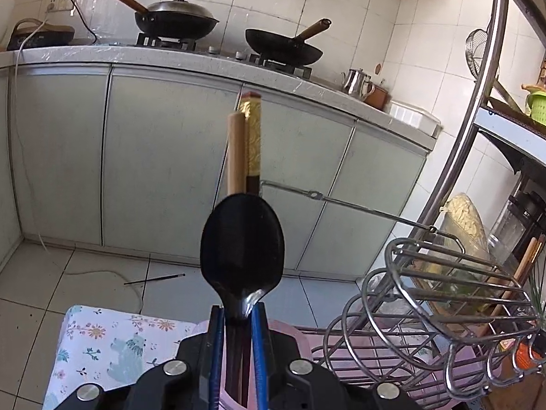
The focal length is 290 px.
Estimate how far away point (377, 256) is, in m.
1.196
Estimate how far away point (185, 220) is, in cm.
98.2
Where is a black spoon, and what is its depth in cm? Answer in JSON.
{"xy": [242, 248], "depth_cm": 12.1}
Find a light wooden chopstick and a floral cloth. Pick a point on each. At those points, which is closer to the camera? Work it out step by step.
Light wooden chopstick: at (236, 152), depth ≈ 11.2 cm
Floral cloth: at (98, 346), depth ≈ 26.9 cm
Comparison: 11.2 < 26.9
Closer: light wooden chopstick
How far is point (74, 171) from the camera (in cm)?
81.7
